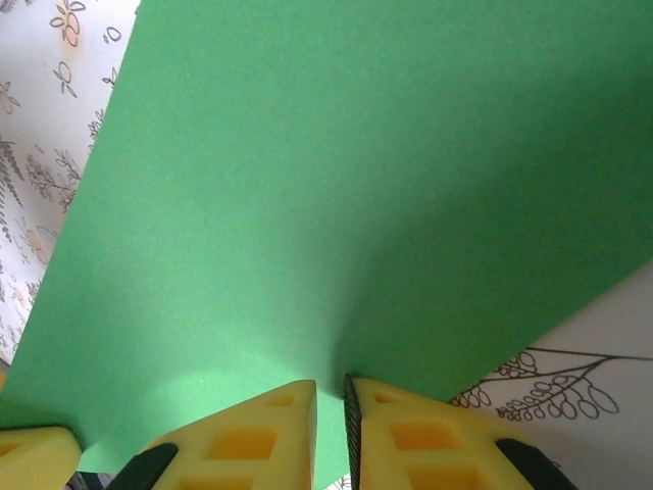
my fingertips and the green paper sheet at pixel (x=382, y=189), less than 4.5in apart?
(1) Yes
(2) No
(1) Yes
